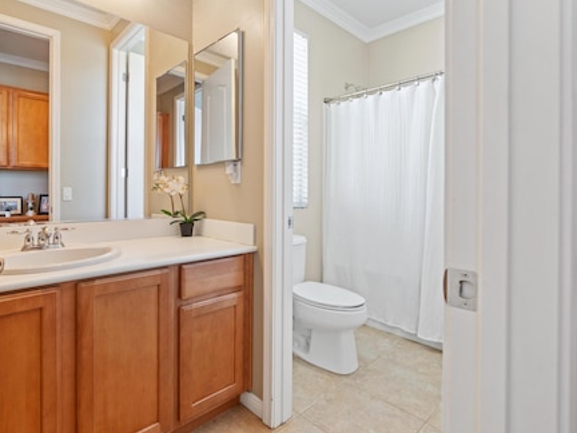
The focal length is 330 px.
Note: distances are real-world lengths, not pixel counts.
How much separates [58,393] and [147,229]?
3.05ft

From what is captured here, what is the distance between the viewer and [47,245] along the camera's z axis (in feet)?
4.30

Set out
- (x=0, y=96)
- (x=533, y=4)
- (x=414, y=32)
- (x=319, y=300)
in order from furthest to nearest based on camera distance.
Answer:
(x=414, y=32) > (x=319, y=300) > (x=0, y=96) > (x=533, y=4)

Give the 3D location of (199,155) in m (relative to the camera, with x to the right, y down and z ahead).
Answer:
(-0.56, -0.37, 1.89)

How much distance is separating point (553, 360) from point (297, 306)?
1687 mm

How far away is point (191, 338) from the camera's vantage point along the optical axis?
1.41 meters

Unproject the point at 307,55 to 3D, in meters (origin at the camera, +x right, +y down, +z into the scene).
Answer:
(0.13, -1.36, 2.70)

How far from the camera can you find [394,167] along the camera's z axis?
8.91ft

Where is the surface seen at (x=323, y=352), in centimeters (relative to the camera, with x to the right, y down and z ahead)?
(19, 86, 221)

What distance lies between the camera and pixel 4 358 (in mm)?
888

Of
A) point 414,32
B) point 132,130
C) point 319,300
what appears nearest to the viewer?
point 132,130

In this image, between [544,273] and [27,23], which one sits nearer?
[544,273]

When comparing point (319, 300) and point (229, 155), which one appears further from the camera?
point (319, 300)

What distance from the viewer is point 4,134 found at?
122cm

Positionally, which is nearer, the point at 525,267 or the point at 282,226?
the point at 525,267

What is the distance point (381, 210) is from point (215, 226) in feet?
4.92

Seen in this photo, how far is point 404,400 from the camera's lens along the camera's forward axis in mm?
1935

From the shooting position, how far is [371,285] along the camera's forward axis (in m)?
2.87

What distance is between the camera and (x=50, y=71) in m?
1.35

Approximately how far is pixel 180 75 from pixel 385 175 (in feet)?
5.77

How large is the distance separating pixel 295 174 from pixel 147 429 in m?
1.98

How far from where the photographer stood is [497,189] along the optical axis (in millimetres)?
600

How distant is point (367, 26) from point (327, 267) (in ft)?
7.57
